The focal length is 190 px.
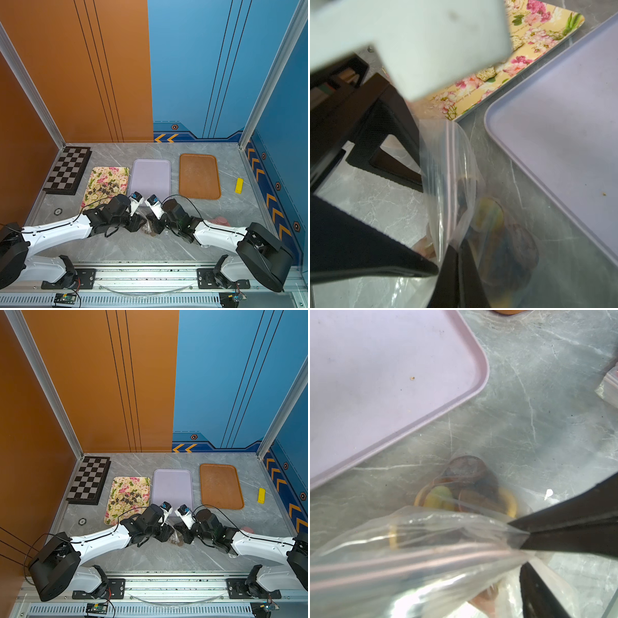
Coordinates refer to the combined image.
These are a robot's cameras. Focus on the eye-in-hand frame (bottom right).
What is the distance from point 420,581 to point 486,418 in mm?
144

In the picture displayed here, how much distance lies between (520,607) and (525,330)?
0.265 metres

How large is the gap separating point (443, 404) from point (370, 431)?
2.59 inches

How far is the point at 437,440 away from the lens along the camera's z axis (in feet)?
0.554

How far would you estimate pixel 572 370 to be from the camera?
0.235m

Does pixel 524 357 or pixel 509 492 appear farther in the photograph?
pixel 524 357

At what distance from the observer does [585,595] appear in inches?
7.05

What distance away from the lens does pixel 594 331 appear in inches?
10.36

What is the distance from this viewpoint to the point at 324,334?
0.528ft

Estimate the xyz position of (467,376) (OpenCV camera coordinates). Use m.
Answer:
(0.004, -0.081, 0.188)

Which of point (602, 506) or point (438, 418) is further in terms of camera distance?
point (438, 418)

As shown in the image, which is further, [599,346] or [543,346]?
[599,346]

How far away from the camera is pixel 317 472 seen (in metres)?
0.140

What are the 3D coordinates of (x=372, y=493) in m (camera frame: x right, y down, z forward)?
(-0.069, 0.021, 0.147)

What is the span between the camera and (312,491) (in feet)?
0.455

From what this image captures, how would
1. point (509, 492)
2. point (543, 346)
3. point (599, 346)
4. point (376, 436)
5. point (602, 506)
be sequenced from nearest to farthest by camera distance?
point (602, 506) < point (376, 436) < point (509, 492) < point (543, 346) < point (599, 346)

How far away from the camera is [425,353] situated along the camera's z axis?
7.15 inches

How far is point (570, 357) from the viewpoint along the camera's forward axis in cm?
23.9

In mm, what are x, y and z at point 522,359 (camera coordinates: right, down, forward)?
(69, -113, 216)

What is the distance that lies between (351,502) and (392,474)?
0.034 meters

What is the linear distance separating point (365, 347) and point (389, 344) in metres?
0.021

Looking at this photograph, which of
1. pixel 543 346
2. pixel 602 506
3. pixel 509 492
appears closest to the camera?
pixel 602 506

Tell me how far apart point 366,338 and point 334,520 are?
144 mm
